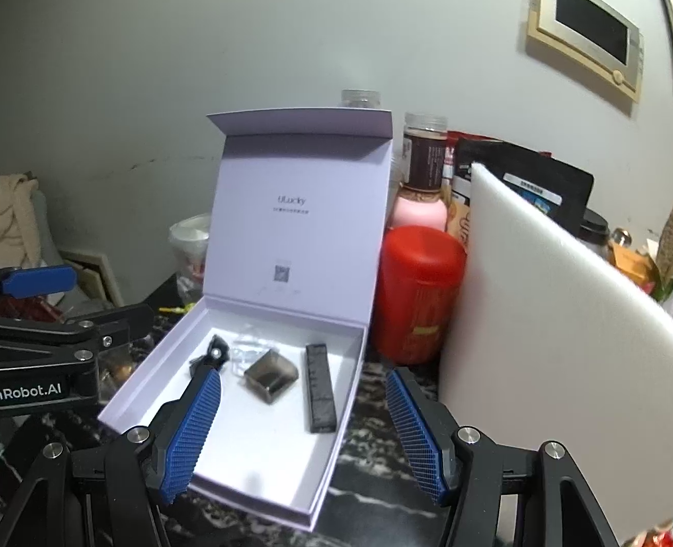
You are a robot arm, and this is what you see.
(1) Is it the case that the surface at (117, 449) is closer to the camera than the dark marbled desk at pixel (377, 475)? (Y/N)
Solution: Y
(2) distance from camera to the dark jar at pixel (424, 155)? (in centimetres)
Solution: 37.4 centimetres, roughly.
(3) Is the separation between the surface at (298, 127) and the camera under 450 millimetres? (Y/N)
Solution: Y
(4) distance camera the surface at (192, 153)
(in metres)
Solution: Maybe 0.566 metres.
